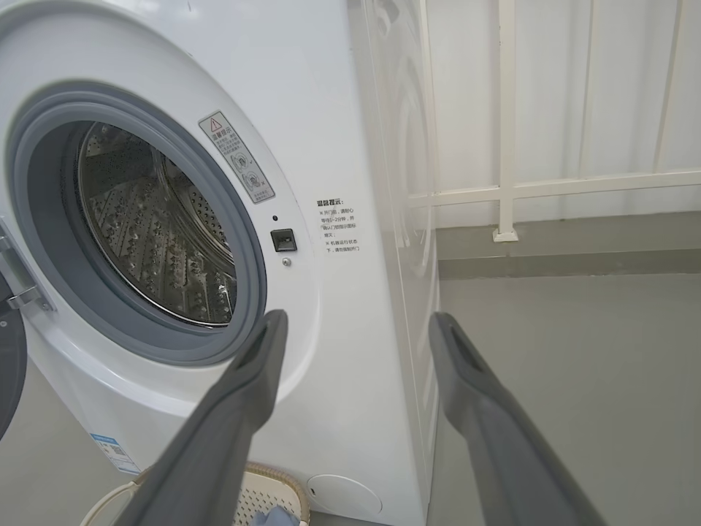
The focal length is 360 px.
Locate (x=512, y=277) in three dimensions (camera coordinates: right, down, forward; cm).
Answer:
(44.6, 4.0, 99.8)

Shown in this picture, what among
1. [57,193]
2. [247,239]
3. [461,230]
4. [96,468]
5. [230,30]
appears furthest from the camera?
[461,230]

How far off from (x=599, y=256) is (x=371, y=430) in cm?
84.5

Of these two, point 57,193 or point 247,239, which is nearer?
point 247,239

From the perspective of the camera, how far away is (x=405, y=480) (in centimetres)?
41.8

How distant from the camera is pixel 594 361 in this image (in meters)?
0.711

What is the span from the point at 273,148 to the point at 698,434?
746 millimetres

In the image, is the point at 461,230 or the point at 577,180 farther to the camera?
the point at 461,230

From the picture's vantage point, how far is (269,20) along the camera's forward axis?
0.731 ft

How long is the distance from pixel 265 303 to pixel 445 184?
785 millimetres

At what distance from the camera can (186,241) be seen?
2.238 feet

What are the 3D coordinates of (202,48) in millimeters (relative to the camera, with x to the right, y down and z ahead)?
(-102, -148, 242)

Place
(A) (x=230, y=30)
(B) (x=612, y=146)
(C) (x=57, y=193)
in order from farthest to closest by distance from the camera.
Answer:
(B) (x=612, y=146) → (C) (x=57, y=193) → (A) (x=230, y=30)

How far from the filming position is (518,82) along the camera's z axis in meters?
0.866

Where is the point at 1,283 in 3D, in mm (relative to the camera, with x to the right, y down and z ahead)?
(-433, 25, 423)

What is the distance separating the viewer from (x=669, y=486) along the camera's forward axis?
0.483m

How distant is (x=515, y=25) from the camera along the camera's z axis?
30.37 inches

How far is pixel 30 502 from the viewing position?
0.625 meters

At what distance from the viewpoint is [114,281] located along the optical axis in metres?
0.492

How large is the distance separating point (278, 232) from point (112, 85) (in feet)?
0.604

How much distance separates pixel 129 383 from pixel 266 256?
33.8cm

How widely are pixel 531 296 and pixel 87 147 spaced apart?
973 millimetres

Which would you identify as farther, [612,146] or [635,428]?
[612,146]
